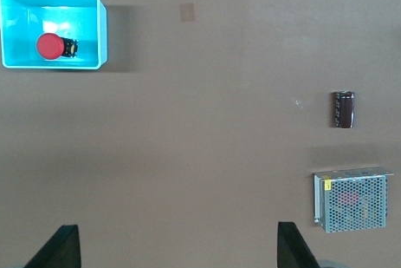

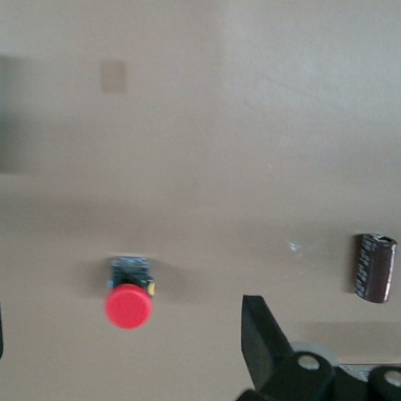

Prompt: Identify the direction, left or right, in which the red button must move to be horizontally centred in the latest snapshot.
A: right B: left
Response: A

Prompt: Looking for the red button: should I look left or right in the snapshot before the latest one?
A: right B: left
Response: B

